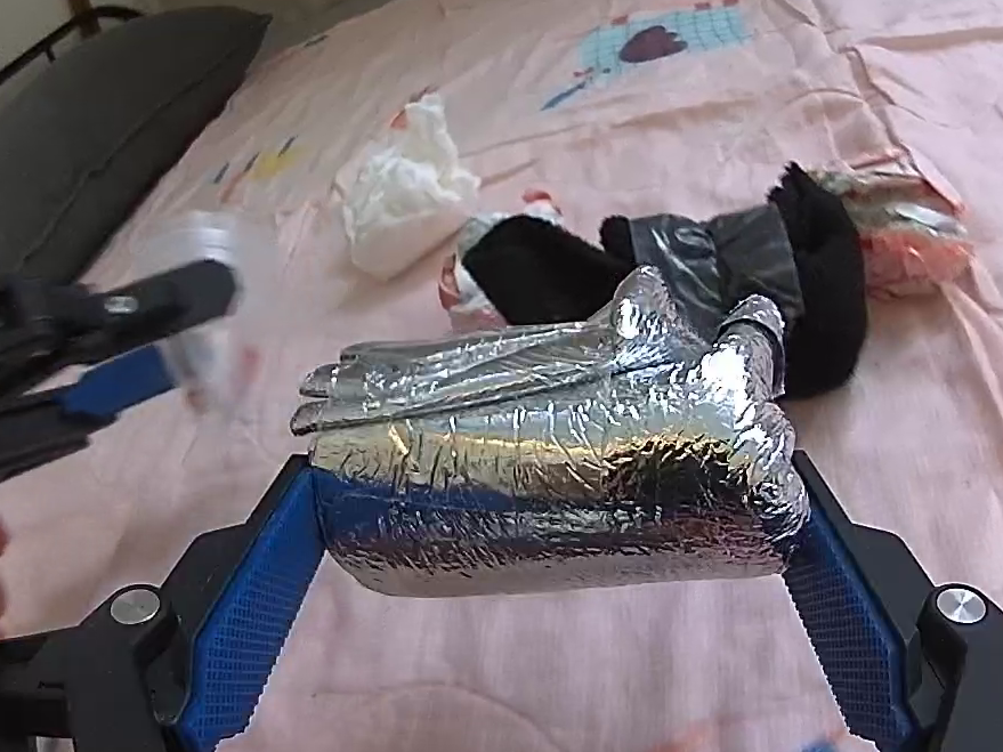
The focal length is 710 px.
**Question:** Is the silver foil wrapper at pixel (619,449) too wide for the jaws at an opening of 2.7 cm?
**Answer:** yes

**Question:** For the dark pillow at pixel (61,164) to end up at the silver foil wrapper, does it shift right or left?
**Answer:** right

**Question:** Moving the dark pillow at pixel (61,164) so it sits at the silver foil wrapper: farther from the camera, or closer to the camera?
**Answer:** closer

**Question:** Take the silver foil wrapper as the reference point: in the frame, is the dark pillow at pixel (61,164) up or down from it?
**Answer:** up

